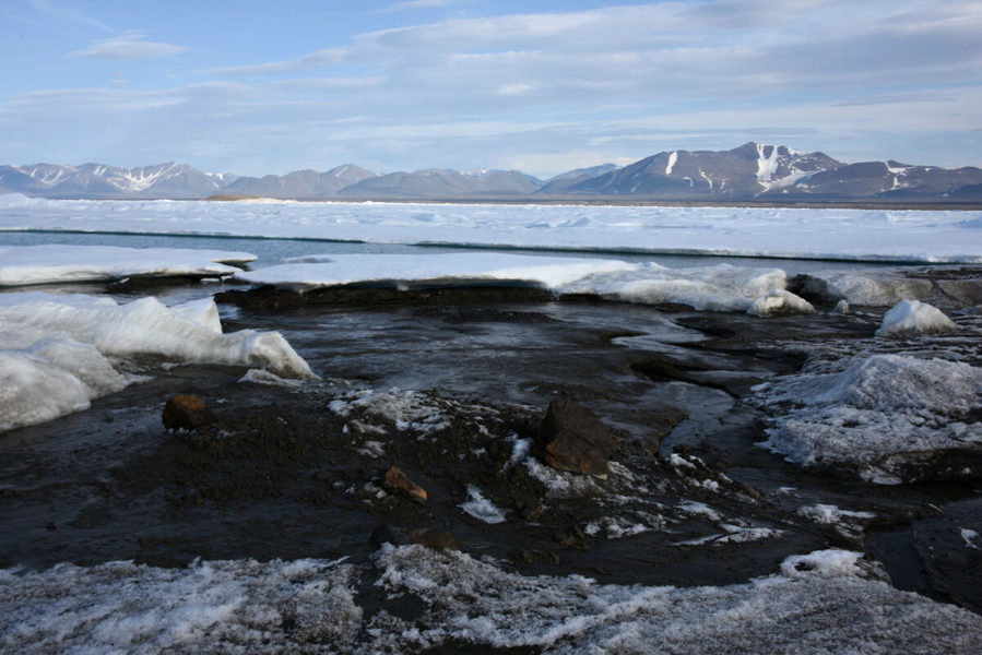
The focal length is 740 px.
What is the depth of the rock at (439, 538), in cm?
335.4
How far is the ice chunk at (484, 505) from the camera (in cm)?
382.6
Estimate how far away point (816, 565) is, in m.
3.312
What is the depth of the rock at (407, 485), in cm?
386.7
